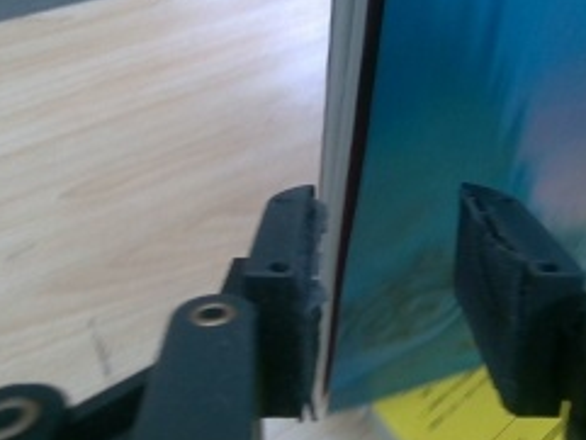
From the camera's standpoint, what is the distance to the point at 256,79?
0.361m

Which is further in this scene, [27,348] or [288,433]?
[27,348]

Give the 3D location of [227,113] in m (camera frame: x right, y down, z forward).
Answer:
(-0.041, -0.069, 0.339)

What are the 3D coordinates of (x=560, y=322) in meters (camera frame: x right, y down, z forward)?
(0.035, 0.013, 0.066)

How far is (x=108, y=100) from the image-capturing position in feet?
1.127

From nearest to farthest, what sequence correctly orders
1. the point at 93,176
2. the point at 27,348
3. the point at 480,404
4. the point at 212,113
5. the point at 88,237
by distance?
1. the point at 480,404
2. the point at 27,348
3. the point at 88,237
4. the point at 93,176
5. the point at 212,113

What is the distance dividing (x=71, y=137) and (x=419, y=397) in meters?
0.245

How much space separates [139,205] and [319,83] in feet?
0.484

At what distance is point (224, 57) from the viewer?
374mm

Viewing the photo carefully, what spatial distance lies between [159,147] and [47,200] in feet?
0.221

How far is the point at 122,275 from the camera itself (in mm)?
268

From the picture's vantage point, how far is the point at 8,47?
372 mm

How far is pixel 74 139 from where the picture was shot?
0.322 m

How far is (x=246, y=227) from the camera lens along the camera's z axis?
0.287m

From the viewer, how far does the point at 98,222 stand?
28.7 centimetres

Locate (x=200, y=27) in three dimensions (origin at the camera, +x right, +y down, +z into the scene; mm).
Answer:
(-68, -144, 395)

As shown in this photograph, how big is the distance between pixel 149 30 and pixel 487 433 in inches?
13.46

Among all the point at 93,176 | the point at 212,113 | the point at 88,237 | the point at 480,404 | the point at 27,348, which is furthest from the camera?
the point at 212,113

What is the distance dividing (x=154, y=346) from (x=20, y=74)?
0.729ft

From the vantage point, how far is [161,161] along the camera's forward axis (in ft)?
1.028

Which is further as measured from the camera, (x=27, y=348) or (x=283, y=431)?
(x=27, y=348)

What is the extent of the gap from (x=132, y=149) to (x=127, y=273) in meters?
0.086

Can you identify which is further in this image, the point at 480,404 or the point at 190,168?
the point at 190,168
